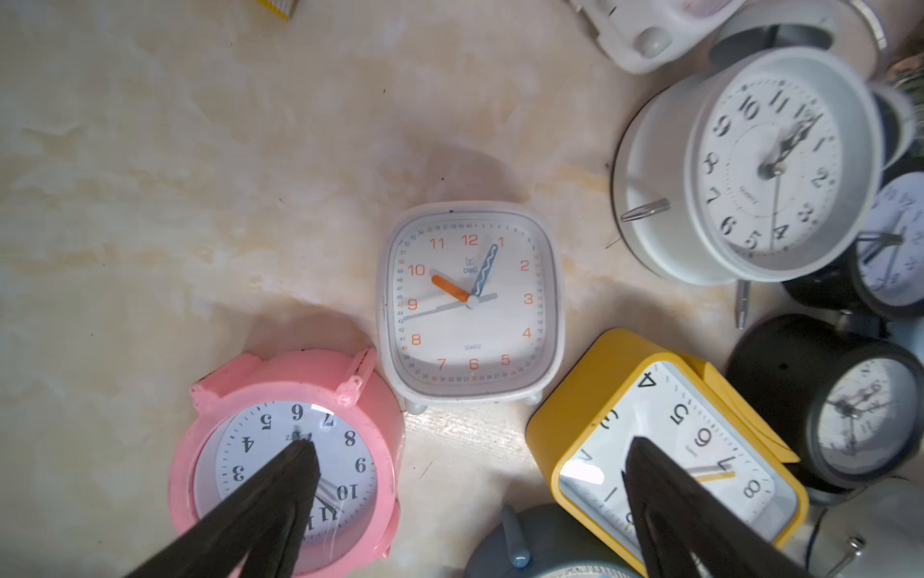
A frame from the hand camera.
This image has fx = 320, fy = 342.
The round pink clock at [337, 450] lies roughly 9.9 centimetres from the fingertips.
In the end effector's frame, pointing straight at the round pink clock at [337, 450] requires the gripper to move down.
